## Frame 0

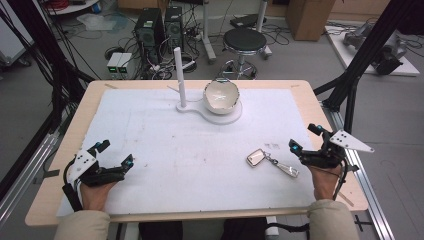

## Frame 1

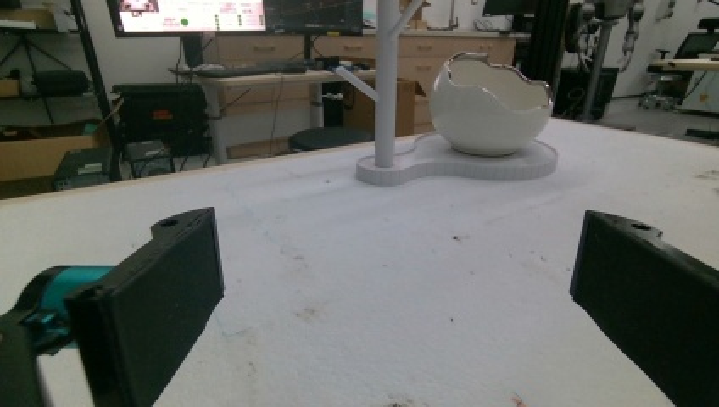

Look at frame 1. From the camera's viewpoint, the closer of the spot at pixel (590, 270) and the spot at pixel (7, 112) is the spot at pixel (590, 270).
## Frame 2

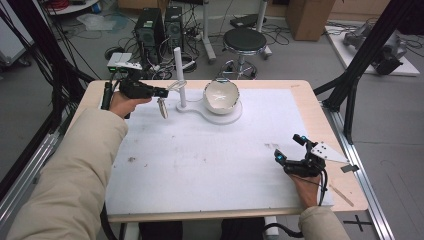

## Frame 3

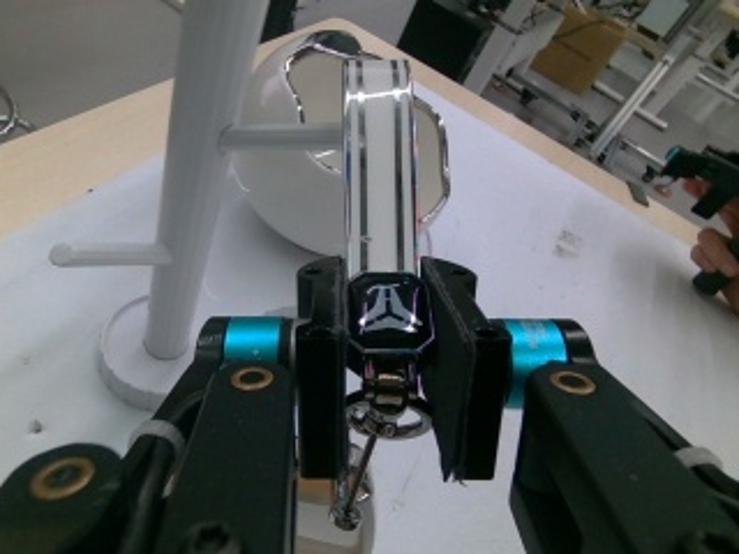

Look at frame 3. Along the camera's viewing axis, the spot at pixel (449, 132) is 52 cm out.
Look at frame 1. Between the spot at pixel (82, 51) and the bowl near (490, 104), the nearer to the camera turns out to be the bowl near (490, 104).
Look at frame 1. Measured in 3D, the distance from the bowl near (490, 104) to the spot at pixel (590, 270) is 31 cm.
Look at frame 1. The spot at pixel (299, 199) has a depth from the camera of 34 cm.
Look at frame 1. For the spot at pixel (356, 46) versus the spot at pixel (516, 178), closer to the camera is the spot at pixel (516, 178).
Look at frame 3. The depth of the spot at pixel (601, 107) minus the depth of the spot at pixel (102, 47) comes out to 135 cm.
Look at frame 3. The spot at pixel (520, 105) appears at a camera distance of 245 cm.
